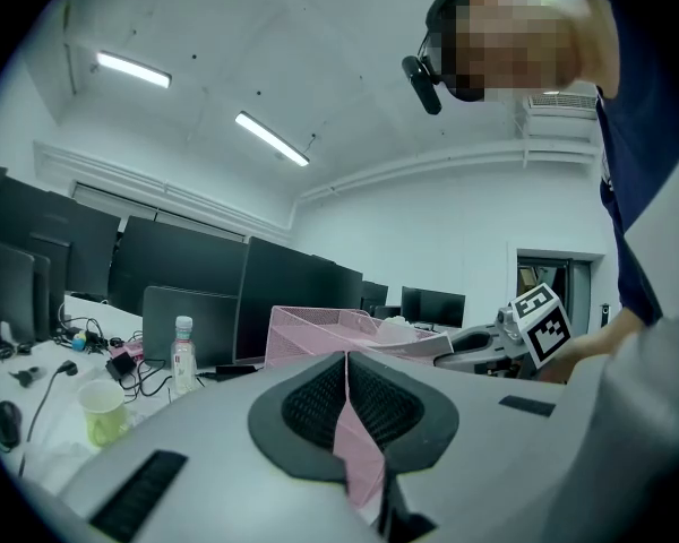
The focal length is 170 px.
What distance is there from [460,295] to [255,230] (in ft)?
12.128

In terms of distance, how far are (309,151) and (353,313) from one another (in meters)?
3.219

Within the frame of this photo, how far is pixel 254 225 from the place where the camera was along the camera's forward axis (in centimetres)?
312.9

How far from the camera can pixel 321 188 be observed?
3.048 meters

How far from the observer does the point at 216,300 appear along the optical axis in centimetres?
46.5

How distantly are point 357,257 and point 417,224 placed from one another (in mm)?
1055

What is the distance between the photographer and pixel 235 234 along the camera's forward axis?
320.5 cm

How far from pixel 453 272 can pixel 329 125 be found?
2709 millimetres

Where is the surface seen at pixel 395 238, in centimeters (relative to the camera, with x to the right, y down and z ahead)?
(81.6, -48.8, 238.3)

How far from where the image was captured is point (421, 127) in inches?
71.22

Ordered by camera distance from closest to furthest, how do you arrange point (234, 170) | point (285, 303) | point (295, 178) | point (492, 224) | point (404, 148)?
point (285, 303) < point (492, 224) < point (404, 148) < point (234, 170) < point (295, 178)

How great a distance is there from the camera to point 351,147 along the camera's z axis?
2.488 m

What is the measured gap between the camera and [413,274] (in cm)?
212.0

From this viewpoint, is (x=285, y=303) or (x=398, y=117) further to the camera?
(x=398, y=117)

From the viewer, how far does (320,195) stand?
3.245 metres

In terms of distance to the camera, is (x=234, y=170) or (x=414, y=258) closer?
(x=414, y=258)

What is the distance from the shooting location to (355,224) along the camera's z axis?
2.905 m

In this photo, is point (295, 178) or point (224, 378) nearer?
point (224, 378)

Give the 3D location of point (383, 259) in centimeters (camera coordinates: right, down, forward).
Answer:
(64.1, -17.5, 245.0)

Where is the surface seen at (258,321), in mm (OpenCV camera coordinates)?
(-207, 130, 406)

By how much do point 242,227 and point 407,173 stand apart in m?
3.144

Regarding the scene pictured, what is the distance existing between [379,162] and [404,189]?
2.604 ft

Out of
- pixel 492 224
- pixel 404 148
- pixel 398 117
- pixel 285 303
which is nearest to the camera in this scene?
pixel 285 303
